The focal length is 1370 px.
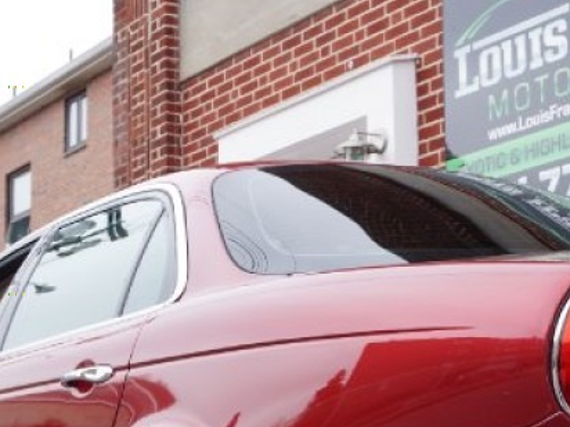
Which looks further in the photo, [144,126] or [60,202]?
[60,202]

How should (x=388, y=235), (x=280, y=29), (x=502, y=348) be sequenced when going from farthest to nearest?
1. (x=280, y=29)
2. (x=388, y=235)
3. (x=502, y=348)

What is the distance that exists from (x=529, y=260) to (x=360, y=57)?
19.5ft

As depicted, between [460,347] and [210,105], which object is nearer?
[460,347]

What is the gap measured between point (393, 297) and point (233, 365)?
0.43m

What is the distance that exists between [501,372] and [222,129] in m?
7.37

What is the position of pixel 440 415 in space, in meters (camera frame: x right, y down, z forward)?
(0.29, 0.37, 2.52)

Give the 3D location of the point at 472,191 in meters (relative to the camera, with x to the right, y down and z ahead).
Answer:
(0.49, -0.06, 3.60)

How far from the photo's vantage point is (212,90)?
32.8 feet

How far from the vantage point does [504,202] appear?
352cm

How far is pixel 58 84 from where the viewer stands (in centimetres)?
2174

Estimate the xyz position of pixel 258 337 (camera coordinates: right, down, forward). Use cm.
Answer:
(-6, 26, 291)

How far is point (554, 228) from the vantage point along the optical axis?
3326 millimetres

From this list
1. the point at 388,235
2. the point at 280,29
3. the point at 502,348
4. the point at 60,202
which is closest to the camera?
the point at 502,348

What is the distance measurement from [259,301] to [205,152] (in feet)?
23.2

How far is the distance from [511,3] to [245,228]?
430 centimetres

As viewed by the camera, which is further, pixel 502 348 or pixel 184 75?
pixel 184 75

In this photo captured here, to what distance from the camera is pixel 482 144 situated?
742 cm

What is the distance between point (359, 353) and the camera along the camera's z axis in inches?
105

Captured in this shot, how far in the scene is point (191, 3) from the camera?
1035cm

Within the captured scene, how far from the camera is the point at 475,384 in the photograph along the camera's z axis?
2.49 m

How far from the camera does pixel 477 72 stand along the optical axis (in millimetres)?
7488

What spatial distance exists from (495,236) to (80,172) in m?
18.6
